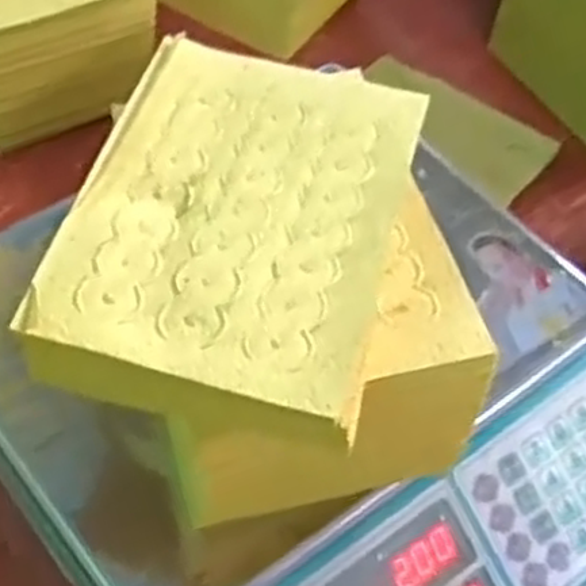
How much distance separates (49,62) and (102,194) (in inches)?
10.80

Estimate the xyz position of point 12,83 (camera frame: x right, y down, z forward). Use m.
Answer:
(-0.179, -0.134, 0.576)

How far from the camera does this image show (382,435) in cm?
35.4

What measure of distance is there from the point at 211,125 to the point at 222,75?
27mm

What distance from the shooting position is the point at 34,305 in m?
0.315

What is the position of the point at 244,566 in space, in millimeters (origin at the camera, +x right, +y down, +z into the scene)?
(-23, 128, 421)

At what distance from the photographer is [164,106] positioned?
378 mm

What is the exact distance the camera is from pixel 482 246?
0.503 metres

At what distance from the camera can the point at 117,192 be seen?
0.349 metres

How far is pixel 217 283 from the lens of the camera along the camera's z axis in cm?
32.9

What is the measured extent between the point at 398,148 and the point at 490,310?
0.138 m

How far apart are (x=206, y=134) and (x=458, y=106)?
0.383m

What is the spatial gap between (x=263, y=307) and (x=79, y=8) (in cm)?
33.4

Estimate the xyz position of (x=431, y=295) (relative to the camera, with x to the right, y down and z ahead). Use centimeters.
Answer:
(5.3, 0.2, 36.6)

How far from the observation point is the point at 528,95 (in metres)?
0.720

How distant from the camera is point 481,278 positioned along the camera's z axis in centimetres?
49.2

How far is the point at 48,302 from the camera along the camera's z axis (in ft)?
1.038

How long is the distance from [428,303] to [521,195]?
1.018ft
